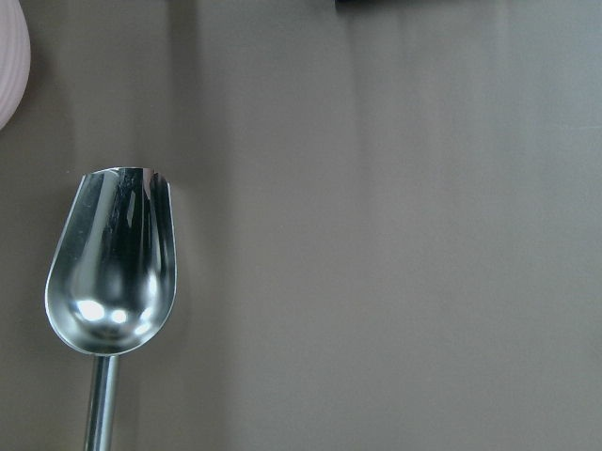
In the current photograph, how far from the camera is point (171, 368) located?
364 millimetres

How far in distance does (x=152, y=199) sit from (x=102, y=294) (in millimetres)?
82

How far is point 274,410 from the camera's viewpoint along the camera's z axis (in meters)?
0.364

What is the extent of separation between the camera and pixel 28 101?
1.177 feet

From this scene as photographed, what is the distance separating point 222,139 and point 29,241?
181 mm

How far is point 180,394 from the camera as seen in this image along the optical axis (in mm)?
364

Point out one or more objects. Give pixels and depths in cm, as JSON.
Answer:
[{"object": "scoop", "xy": [111, 272], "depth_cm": 32.7}]

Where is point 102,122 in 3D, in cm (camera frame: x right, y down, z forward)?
(-16.4, -8.4, 35.9)

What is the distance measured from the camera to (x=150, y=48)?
358 millimetres

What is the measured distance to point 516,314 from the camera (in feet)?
1.191

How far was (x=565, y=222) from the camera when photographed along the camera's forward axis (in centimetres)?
36.1

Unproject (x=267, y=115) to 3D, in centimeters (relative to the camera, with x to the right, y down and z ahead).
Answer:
(-2.9, -9.0, 35.9)

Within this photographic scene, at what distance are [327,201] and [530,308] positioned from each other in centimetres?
19.1

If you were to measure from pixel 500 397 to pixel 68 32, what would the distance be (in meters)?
0.471

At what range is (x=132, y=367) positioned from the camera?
0.363m
